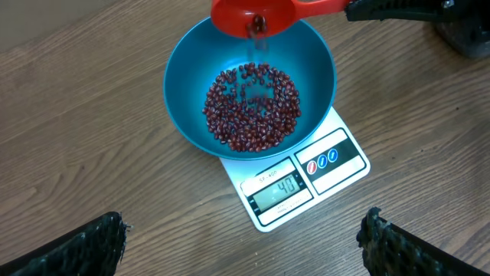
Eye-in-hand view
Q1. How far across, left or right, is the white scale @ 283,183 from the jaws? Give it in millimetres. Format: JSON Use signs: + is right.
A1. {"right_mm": 44}

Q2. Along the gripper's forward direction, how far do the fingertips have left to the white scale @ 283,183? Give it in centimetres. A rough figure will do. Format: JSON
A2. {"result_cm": 17}

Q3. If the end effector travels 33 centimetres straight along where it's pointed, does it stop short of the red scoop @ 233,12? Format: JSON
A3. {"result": false}

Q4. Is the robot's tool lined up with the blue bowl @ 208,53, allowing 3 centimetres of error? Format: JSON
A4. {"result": false}

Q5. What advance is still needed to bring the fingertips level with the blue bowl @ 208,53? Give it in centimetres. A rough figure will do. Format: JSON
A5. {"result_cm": 23}

